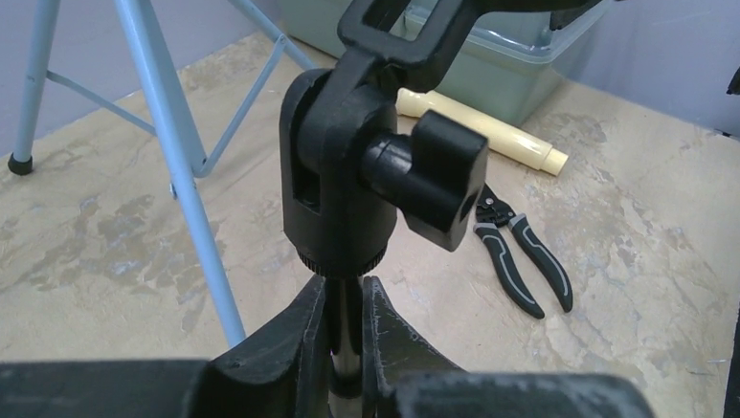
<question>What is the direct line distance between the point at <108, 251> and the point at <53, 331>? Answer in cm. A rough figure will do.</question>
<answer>8 centimetres</answer>
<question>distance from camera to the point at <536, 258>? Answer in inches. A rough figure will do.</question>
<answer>15 inches</answer>
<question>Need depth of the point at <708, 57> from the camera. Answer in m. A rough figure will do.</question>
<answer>0.53 metres</answer>
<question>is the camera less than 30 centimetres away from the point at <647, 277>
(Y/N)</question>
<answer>N</answer>
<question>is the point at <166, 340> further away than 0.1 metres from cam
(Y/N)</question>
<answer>Y</answer>
